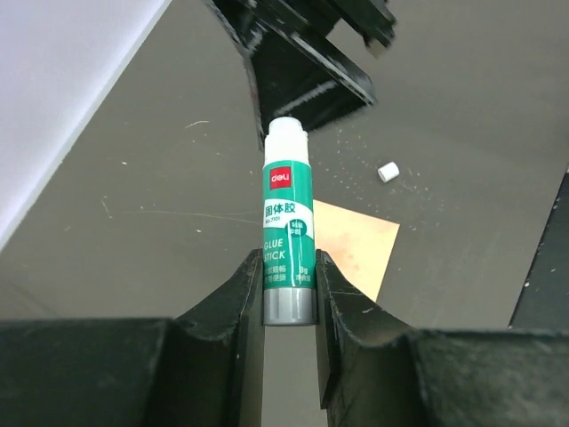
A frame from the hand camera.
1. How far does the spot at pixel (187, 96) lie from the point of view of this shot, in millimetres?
582 mm.
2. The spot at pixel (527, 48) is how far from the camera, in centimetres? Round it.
48 cm.
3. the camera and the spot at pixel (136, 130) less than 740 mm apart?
Yes.
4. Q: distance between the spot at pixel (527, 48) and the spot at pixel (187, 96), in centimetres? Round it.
52 cm.
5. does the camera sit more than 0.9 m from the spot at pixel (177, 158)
No.
